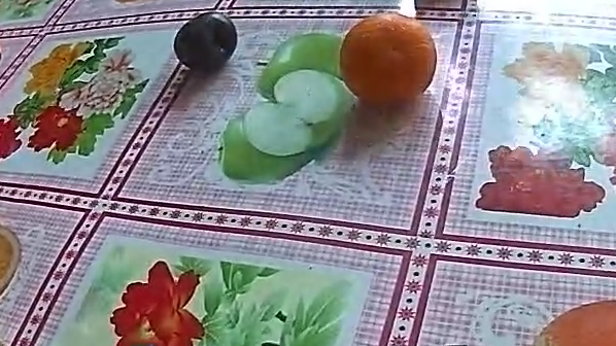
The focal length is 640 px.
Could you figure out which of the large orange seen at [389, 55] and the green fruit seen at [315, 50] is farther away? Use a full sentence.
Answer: Of the large orange seen at [389, 55] and the green fruit seen at [315, 50], the one farther from the camera is the green fruit.
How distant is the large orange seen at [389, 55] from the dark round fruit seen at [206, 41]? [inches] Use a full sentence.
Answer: In the real scene, the dark round fruit seen at [206, 41] and the large orange seen at [389, 55] are separated by 3.4 inches, point to point.
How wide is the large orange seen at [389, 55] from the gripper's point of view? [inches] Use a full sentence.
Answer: The estimated width of the large orange seen at [389, 55] is 1.4 inches.
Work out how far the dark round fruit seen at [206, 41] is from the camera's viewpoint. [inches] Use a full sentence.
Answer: The estimated depth of the dark round fruit seen at [206, 41] from the camera is 10.5 inches.
